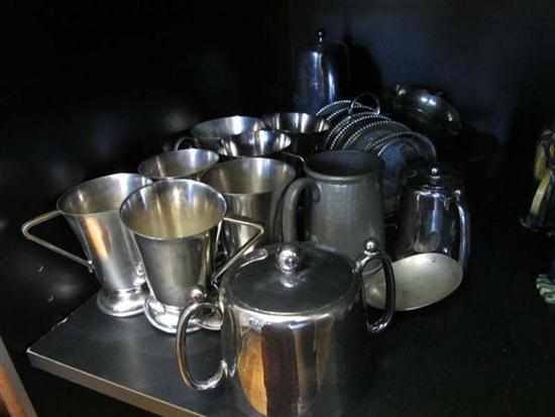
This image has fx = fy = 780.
Depth check: is the cup foot @ 122,301 in front of the teapot lid @ 291,278 from the camera's point of view? Answer: no
what is the distance from camera to the surface at 497,159 minus the distance to the surface at 293,296 Answer: 426 mm
Which object has the greater depth, the dark cylindrical object @ 321,75 or the pewter mug @ 179,244? Answer: the dark cylindrical object
Please determine how far apart the cup foot @ 122,301 and the teapot lid @ 291,278 are. Answer: 220 mm
So how far away from us is the surface at 428,28 in this picture? Answer: 1034 mm
